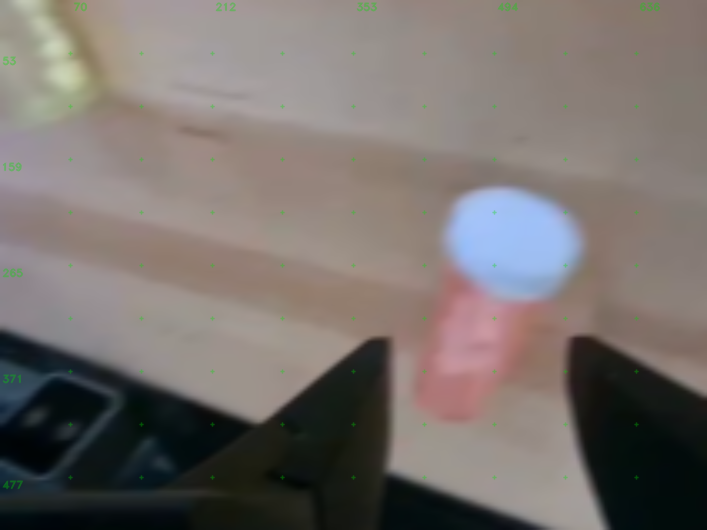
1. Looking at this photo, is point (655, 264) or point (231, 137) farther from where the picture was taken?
point (231, 137)
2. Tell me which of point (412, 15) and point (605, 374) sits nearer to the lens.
point (605, 374)
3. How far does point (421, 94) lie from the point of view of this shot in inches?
4.9
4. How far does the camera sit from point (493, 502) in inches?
8.0
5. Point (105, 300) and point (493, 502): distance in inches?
6.7
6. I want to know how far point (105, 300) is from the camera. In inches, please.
9.8
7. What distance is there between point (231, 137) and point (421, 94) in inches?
2.3
